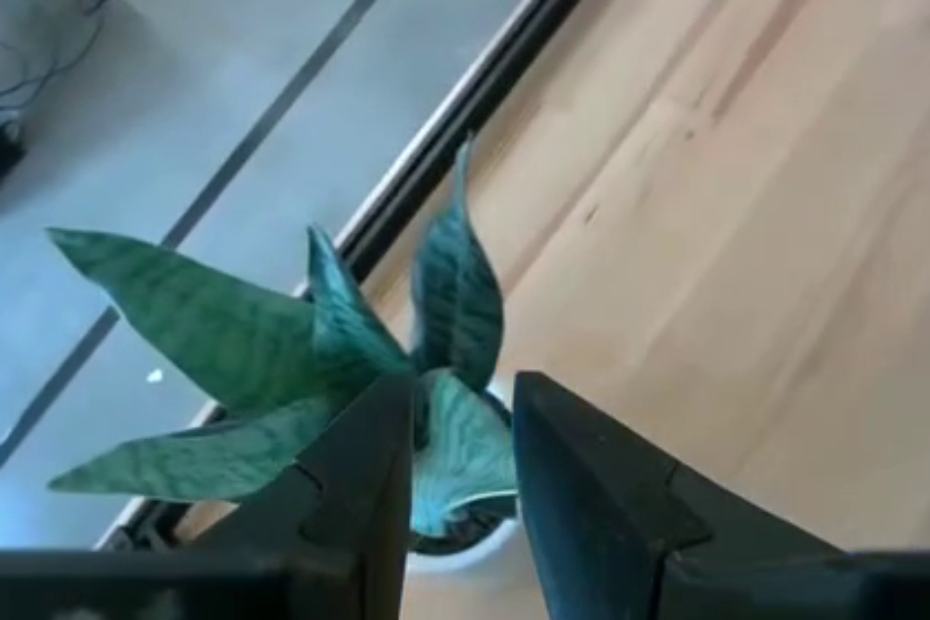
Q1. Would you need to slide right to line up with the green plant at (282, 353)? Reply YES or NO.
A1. NO

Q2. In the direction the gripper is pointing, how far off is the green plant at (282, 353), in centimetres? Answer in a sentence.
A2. For the fingertips to be even with the green plant at (282, 353), the arm must advance 14.6 cm.

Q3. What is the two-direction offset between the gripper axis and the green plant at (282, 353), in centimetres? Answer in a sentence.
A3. To center the green plant at (282, 353) on the tool axis, the gripper moves 5.6 cm to the left and 6.0 cm down.

